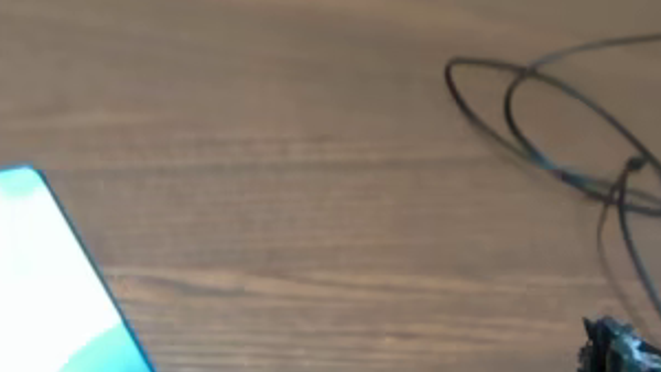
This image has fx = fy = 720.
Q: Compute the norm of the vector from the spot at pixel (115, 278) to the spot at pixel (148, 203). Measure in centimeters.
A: Roughly 5.6 cm in a straight line.
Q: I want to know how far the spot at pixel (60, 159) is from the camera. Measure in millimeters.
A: 375 mm from the camera.
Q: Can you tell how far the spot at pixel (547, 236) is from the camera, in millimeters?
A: I'd estimate 526 mm.
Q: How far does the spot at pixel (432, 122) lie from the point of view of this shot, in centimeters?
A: Maybe 57.8 cm.
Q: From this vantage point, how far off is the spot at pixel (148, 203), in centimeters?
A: The spot at pixel (148, 203) sits about 38.1 cm away.
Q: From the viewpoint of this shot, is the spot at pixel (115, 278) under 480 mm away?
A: Yes.
